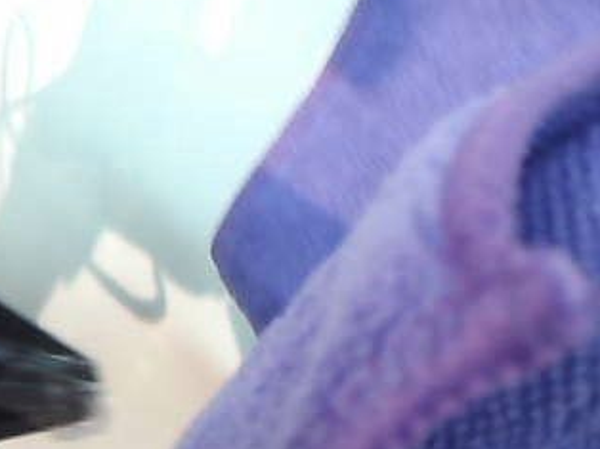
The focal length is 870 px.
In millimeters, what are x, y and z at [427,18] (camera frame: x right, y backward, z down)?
(30, -200, -48)

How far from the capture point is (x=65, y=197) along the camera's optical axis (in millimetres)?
348

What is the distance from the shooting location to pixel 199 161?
11.23 inches

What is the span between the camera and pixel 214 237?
245mm

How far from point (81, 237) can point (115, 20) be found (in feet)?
0.281

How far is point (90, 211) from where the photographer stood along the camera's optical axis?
0.335 metres

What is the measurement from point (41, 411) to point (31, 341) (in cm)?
1.3

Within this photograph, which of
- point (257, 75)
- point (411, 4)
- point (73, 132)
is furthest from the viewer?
point (73, 132)

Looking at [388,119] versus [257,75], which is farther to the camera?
[257,75]

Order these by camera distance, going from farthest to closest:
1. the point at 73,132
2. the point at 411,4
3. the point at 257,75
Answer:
the point at 73,132 → the point at 257,75 → the point at 411,4

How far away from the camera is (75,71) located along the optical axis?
13.49 inches

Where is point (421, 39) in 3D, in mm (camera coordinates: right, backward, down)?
(29, -202, -44)

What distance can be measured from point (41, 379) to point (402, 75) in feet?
0.356

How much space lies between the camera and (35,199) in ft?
1.199

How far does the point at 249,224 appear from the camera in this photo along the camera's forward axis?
239 mm

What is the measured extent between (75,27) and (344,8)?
0.148 meters

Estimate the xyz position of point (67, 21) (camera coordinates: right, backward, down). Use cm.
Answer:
(-9.5, -34.8, -8.3)

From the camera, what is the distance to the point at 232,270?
0.240 m

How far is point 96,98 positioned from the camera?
13.07 inches

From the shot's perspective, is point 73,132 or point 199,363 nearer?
point 199,363

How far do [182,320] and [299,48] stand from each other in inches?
3.97

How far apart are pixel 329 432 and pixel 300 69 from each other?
194mm
